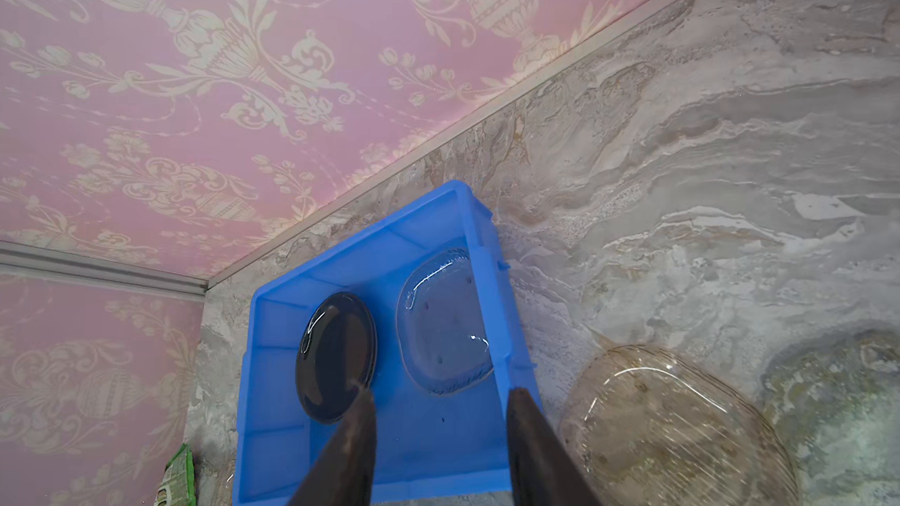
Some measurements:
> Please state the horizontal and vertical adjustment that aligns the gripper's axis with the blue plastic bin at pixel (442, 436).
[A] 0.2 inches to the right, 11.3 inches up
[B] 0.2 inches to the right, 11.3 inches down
B
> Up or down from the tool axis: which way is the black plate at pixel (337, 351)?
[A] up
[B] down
B
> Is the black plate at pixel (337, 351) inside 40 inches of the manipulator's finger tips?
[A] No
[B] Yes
B
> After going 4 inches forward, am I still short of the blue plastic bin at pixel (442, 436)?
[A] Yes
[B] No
A
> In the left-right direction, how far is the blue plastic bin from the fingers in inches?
0.2 inches to the right
